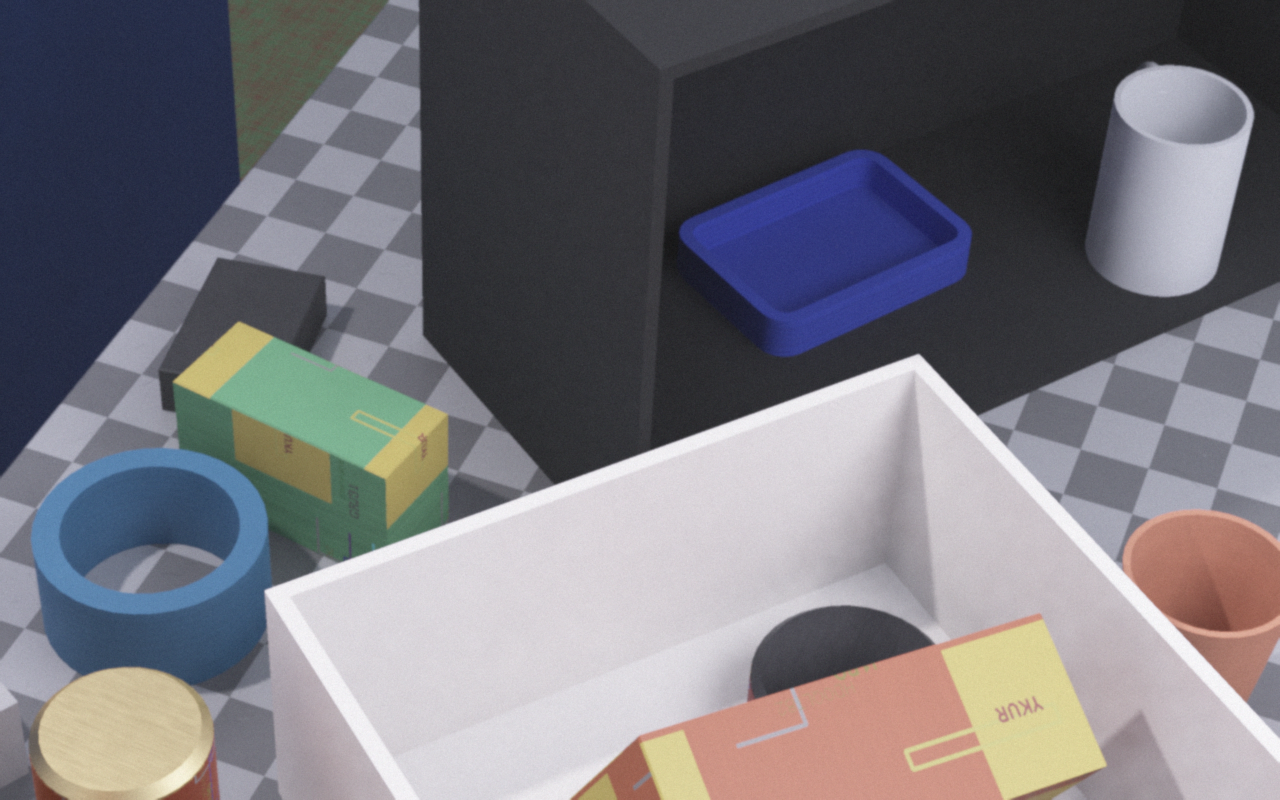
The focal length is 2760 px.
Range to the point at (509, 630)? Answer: Roughly 1.13 metres.
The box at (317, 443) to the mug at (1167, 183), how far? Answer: Roughly 0.44 metres.
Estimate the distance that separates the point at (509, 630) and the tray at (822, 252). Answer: Roughly 0.34 metres.
